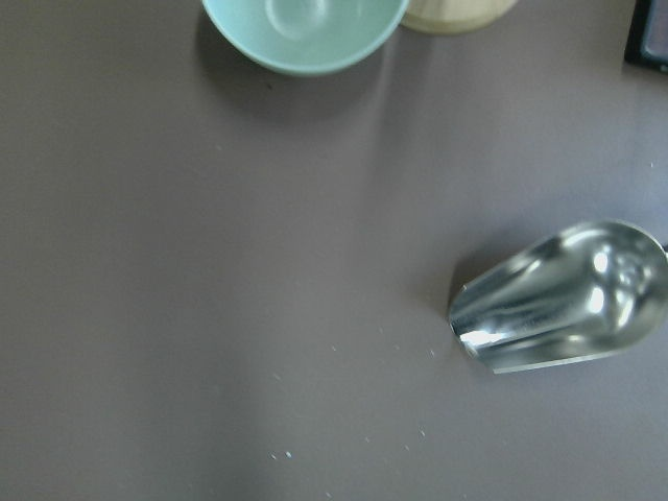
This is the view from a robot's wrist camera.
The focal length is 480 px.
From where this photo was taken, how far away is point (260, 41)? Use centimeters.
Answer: 33.2 centimetres, roughly.
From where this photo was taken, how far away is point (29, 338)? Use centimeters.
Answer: 34.1 centimetres, roughly.
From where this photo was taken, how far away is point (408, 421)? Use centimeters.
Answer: 36.7 centimetres, roughly.
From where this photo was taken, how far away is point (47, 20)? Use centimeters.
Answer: 33.6 centimetres, roughly.
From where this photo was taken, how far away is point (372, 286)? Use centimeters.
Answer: 36.1 centimetres, roughly.
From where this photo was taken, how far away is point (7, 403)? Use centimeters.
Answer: 34.1 centimetres, roughly.
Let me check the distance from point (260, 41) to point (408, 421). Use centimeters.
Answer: That's roughly 29.6 centimetres.
